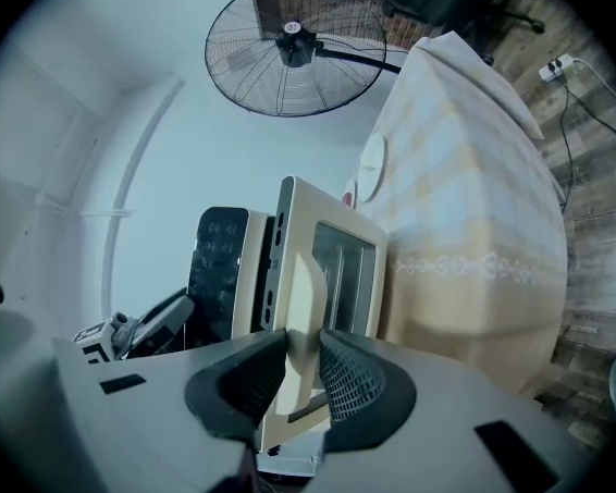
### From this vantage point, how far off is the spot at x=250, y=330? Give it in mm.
193 mm.

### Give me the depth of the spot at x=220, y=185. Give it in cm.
Estimated at 72 cm.

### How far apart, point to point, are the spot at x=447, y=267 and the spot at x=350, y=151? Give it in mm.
Looks like 798 mm.

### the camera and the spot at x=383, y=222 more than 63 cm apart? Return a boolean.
False

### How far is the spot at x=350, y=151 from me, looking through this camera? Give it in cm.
It's roughly 74 cm from the lens.

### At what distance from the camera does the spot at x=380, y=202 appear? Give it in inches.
About 11 in from the camera.

